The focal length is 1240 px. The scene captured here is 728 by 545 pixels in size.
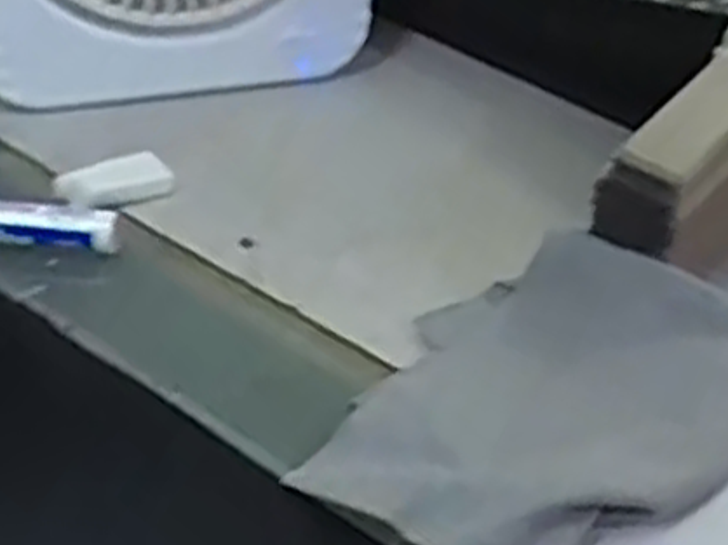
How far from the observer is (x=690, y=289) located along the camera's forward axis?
1.511 ft

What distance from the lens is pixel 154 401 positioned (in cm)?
43.1

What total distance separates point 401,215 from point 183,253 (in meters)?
0.10

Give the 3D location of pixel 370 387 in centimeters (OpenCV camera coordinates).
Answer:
(0.2, 4.1, 44.0)

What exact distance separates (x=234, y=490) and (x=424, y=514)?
2.66 inches

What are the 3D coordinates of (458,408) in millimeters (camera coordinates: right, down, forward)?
(32, 46, 418)

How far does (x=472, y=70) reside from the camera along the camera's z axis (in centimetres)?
66.0

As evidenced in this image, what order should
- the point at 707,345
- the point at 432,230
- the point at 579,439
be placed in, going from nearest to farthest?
the point at 579,439 → the point at 707,345 → the point at 432,230

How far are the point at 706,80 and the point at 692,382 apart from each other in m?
0.15

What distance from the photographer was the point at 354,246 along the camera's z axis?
520 millimetres

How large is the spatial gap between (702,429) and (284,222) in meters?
0.20

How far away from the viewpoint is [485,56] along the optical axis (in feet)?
2.21

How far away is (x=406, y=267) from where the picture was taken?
0.50 m

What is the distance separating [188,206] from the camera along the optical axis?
53.6 centimetres

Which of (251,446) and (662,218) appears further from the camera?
(662,218)

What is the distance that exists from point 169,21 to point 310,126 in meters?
0.08

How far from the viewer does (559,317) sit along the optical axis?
45.6 centimetres

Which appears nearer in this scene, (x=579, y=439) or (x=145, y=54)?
(x=579, y=439)

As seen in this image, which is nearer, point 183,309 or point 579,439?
point 579,439

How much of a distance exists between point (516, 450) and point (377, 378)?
0.07 metres

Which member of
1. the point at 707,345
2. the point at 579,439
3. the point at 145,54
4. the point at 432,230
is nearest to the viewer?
the point at 579,439

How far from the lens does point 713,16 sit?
1.855 ft

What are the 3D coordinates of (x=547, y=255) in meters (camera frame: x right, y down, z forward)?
(0.072, -0.007, 0.485)
